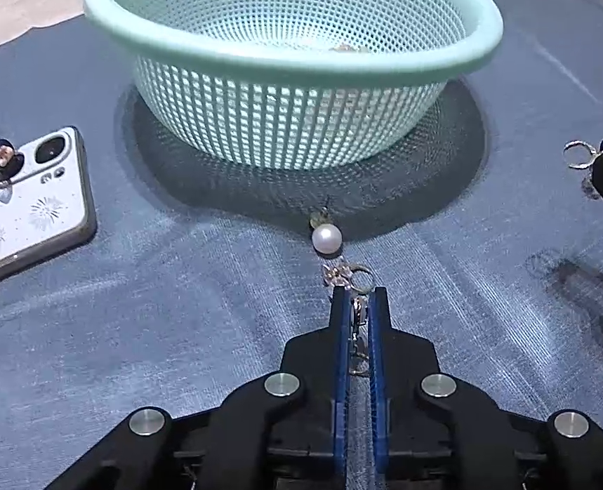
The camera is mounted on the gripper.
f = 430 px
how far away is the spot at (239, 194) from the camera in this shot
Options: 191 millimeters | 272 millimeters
191 millimeters
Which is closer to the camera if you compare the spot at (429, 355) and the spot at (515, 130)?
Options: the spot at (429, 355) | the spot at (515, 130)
the spot at (429, 355)
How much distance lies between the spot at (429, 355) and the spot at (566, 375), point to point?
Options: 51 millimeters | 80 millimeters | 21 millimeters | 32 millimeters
80 millimeters
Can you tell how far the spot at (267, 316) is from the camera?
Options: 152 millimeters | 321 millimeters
152 millimeters
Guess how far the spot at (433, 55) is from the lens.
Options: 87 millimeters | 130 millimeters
130 millimeters
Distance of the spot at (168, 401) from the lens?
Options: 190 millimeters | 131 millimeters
131 millimeters
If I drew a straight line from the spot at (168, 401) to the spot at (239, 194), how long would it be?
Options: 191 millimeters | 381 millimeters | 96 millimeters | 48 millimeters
96 millimeters
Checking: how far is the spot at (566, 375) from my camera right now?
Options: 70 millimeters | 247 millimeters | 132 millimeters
132 millimeters
